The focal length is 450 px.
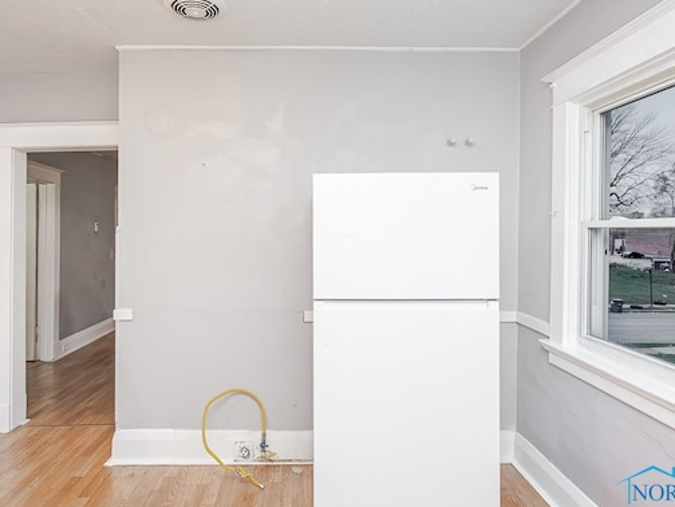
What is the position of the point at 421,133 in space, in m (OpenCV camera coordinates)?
(0.48, -0.69, 2.59)

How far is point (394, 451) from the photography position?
1.78m

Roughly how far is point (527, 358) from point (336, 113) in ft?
5.74

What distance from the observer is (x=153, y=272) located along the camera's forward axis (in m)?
2.60

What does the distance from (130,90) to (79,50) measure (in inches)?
15.1

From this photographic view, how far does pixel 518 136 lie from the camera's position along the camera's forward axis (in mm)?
2594

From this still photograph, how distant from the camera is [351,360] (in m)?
1.79

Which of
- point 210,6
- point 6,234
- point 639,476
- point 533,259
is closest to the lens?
point 639,476

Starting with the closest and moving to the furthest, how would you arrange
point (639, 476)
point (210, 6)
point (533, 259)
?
point (639, 476) < point (210, 6) < point (533, 259)

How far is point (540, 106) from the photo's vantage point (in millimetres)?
2367

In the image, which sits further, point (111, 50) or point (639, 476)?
point (111, 50)

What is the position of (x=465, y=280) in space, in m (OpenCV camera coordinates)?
(0.51, 0.11, 1.78)

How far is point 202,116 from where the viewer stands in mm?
2571

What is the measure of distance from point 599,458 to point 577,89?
1588 millimetres

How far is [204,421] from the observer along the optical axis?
8.39ft

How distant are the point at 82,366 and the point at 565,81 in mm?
4798

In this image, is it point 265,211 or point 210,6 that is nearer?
point 210,6

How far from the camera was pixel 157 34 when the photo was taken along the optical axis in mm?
2365

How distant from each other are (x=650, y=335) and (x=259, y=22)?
2235mm

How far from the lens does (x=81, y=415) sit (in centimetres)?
334

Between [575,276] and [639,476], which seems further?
[575,276]

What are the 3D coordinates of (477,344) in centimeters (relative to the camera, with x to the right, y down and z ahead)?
(55, 35, 178)

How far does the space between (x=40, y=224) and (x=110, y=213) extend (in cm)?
157
